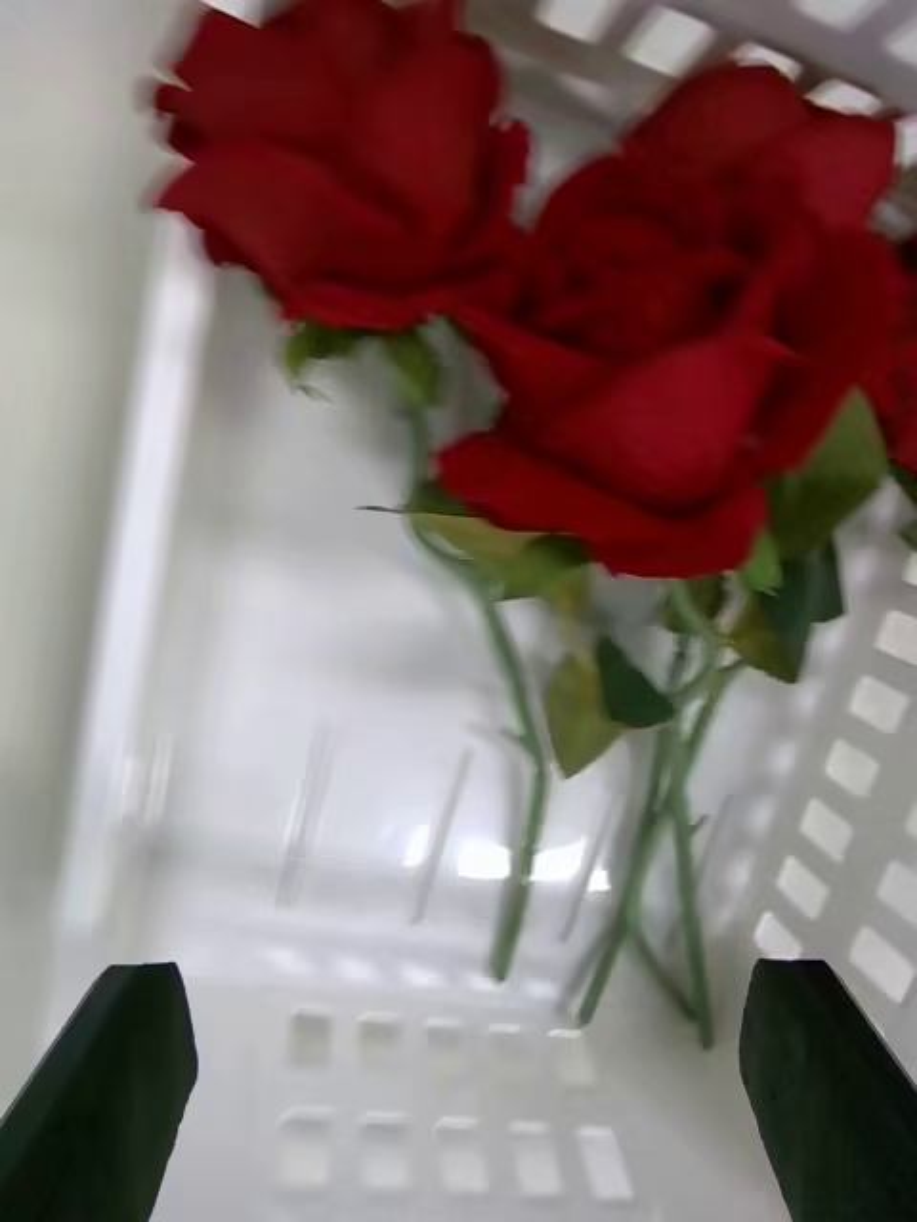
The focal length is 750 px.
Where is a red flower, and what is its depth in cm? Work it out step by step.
Location: (348, 163)
Endpoints: (191, 165), (524, 165)
Span in pixels = 524 − 191 = 333 px
Actual span ≈ 7.2 cm
Distance from the camera = focal length × actual span ÷ span in pixels = 750 × 7.2 ÷ 333 = 16.2 cm
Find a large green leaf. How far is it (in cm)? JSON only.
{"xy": [851, 461], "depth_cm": 20.4}
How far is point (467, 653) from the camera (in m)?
0.259
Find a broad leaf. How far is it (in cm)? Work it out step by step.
Location: (577, 728)
Endpoints: (556, 669), (596, 758)
Span in pixels = √((596 − 556)² + (758 − 669)²) = 98 px
Actual span ≈ 3.4 cm
Distance from the camera = focal length × actual span ÷ span in pixels = 750 × 3.4 ÷ 98 = 26.0 cm
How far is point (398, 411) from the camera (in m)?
0.233
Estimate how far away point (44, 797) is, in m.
0.253
